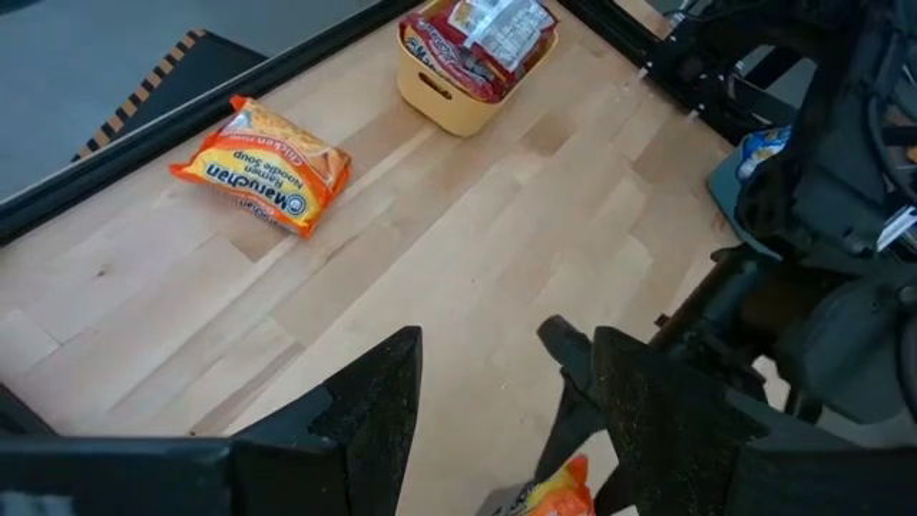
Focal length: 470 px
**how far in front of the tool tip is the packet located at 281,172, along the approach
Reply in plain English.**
34.7 centimeters ahead.

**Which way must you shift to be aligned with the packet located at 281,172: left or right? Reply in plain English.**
Left, that's it.

